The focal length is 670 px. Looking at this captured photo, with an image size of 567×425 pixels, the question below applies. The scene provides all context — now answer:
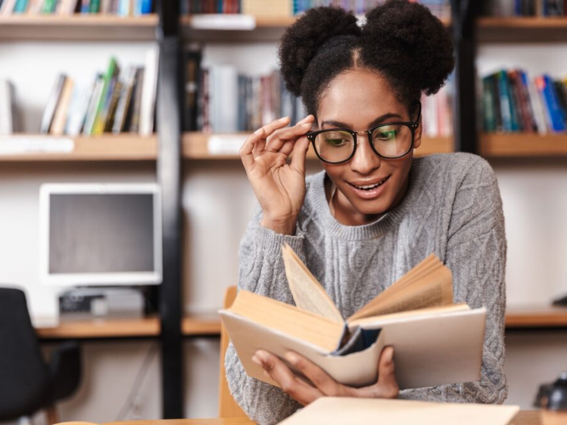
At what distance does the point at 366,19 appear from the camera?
4.21 ft

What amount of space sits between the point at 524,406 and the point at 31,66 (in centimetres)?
249

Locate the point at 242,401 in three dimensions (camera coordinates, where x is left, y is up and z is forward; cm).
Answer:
(7, -31, 108)

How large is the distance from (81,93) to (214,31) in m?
0.58

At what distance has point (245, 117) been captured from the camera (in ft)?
8.36

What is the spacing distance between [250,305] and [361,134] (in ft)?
1.56

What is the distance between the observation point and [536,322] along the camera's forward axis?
2.33m

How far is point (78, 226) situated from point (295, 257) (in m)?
1.87

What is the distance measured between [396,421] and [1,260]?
2.41 meters

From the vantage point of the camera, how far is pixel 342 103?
3.82ft

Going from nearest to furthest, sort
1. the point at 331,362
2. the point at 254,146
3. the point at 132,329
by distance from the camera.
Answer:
the point at 331,362, the point at 254,146, the point at 132,329

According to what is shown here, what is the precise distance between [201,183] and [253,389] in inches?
70.9

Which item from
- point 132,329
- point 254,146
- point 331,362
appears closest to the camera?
point 331,362

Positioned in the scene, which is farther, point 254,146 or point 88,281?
point 88,281

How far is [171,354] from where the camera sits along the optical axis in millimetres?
2410

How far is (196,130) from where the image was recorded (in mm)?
2514

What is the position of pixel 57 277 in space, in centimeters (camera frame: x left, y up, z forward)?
(83, -24, 246)

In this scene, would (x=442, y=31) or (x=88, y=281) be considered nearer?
(x=442, y=31)

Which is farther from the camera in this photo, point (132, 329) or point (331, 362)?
point (132, 329)

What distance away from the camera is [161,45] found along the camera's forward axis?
2.45 m

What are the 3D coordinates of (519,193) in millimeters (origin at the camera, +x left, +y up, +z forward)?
(-990, 78, 2829)

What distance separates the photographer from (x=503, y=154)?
2538 mm

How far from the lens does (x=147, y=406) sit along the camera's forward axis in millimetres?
2764
